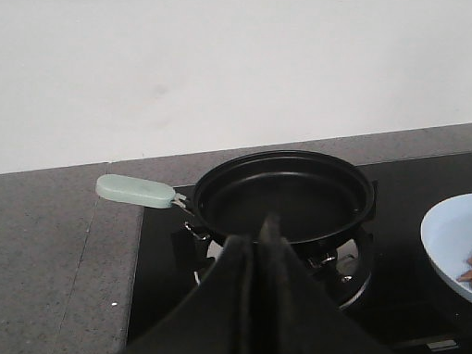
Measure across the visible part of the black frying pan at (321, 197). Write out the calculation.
Physical size ≈ 23.0 cm
Edges: (100, 177), (369, 211)
Size in pixels = sqrt((369 - 100)^2 + (211 - 177)^2) = 271 px
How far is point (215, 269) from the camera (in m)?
0.099
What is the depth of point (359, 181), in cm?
43.4
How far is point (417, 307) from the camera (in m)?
0.403
